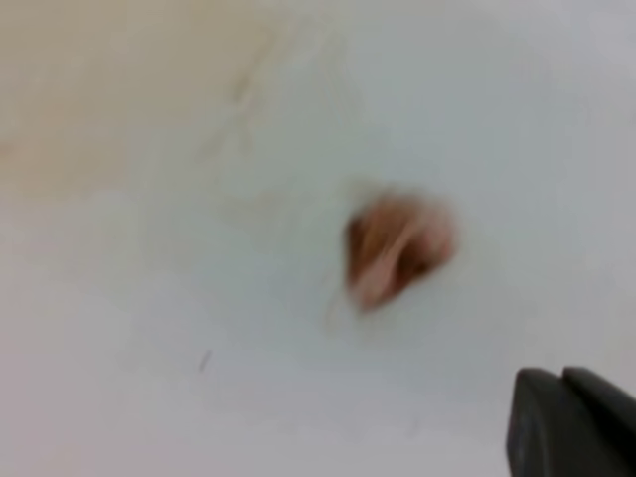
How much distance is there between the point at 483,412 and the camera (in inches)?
10.58

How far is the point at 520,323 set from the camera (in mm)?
278

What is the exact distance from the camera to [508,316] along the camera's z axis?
0.914ft

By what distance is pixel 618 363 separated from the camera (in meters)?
0.273

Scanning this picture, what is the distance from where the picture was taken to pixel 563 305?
0.280 meters

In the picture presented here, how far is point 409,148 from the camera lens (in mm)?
295
